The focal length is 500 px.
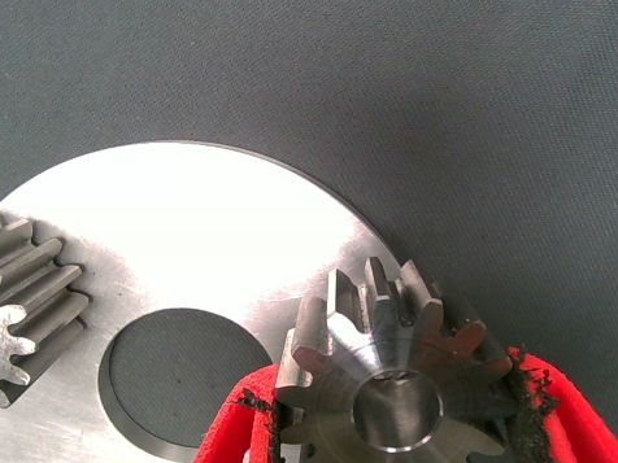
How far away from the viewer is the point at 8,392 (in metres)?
0.113

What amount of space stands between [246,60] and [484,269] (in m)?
0.084

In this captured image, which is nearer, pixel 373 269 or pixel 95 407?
pixel 373 269

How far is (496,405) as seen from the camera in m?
0.082

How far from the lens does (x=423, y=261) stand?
5.36 inches

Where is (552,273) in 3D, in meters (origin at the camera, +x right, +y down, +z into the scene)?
(0.069, 0.012, 0.136)

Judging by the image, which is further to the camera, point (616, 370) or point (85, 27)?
point (616, 370)

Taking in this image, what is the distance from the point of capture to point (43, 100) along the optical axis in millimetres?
128

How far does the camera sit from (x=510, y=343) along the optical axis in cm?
14.1

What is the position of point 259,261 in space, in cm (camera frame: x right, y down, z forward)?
(-1.3, 0.8, 13.0)

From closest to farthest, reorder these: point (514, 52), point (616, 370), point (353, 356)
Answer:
point (353, 356), point (514, 52), point (616, 370)

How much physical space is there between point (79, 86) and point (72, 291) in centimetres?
5.2

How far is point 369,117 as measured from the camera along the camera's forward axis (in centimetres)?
12.7

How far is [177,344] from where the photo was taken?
145 millimetres

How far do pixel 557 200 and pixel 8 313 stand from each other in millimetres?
134

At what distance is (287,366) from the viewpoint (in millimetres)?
87

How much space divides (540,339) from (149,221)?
0.114 metres
